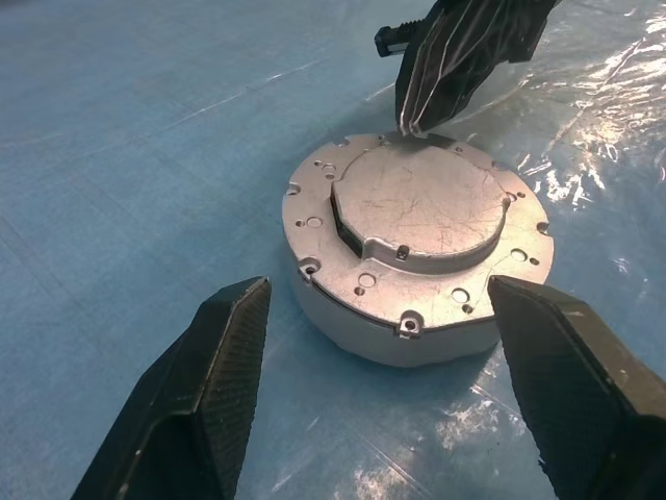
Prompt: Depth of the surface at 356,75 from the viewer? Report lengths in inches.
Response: 11.6 inches or so.

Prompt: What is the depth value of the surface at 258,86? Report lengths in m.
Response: It's roughly 0.281 metres from the lens.

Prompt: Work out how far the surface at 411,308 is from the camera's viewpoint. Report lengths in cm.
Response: Around 11.8 centimetres.

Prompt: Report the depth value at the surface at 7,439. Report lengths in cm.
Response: 13.2 centimetres, roughly.

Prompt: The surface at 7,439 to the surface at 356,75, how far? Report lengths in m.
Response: They're about 0.277 metres apart.

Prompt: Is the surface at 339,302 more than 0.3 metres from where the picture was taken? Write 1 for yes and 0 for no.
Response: 0

